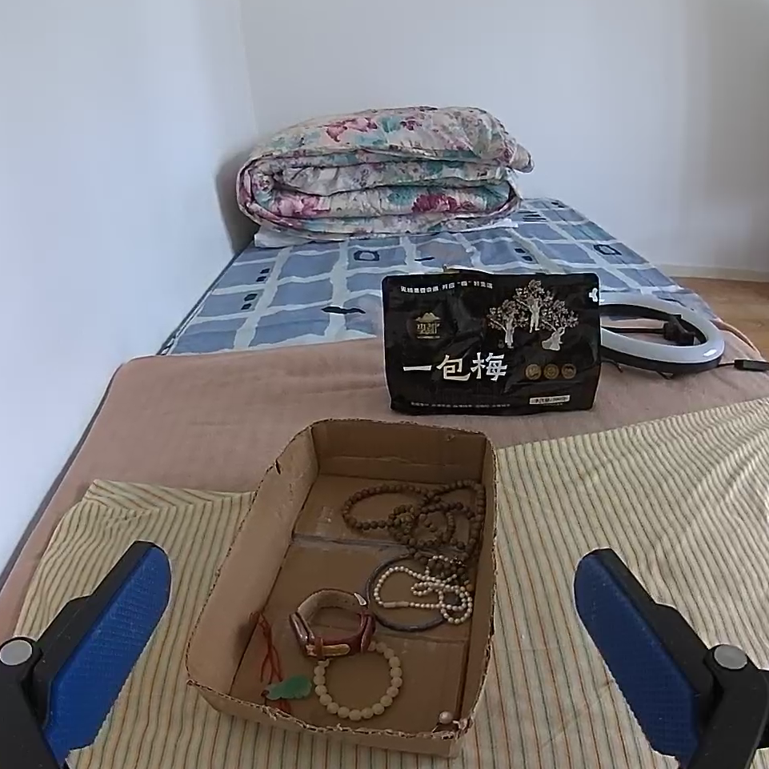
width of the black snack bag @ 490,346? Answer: 15.1 centimetres
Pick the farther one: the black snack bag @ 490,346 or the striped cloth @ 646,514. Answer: The black snack bag
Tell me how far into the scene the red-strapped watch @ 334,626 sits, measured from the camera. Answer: 33.0 centimetres
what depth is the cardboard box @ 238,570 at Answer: 32.6 centimetres
